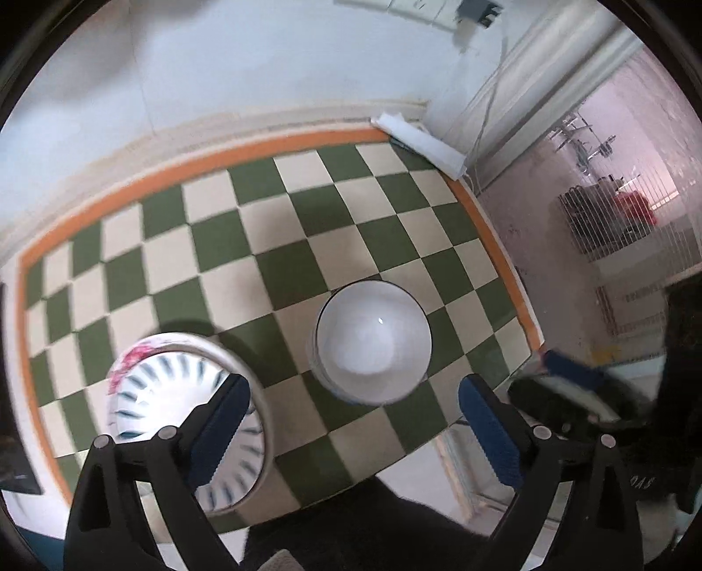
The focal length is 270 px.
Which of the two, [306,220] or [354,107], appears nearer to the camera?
[306,220]

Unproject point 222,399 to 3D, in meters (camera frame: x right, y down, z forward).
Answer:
(-0.048, 0.038, 0.087)

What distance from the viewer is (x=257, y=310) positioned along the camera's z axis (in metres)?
0.312

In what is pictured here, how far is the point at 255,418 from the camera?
249mm

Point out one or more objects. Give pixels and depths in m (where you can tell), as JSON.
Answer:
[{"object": "wire cage", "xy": [614, 219]}, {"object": "deep white bowl", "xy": [373, 343], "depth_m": 0.293}, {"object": "folded white cloth", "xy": [420, 143], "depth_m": 0.453}]

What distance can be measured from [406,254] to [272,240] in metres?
0.194

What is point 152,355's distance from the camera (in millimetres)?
225

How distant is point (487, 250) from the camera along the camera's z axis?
1.479 ft

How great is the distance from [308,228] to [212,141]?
0.809 ft

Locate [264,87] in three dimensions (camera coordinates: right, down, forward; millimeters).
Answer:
(-140, -335, 316)

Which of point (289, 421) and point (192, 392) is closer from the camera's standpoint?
point (192, 392)

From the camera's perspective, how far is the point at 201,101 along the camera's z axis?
283 mm

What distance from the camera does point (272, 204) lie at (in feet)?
1.171

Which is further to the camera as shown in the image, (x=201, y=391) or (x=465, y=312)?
(x=465, y=312)

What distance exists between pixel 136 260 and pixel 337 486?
0.399 m

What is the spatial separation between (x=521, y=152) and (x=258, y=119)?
52.5cm

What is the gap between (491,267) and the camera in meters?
0.442

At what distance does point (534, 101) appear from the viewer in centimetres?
31.8
